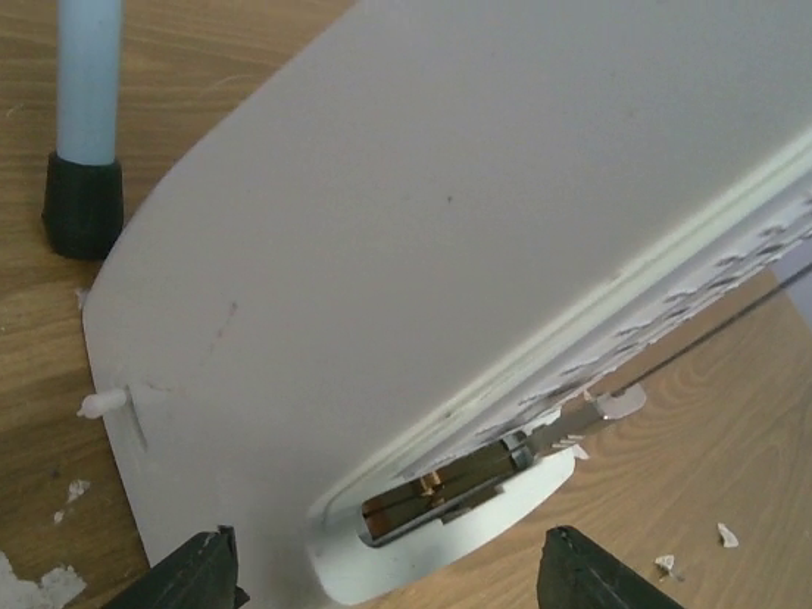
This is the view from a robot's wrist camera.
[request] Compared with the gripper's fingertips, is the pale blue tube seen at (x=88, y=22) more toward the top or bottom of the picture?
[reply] top
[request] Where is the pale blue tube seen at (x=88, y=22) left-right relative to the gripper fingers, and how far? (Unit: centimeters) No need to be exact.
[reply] left 7
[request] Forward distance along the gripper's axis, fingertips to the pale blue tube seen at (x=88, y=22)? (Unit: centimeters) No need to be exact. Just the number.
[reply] 8
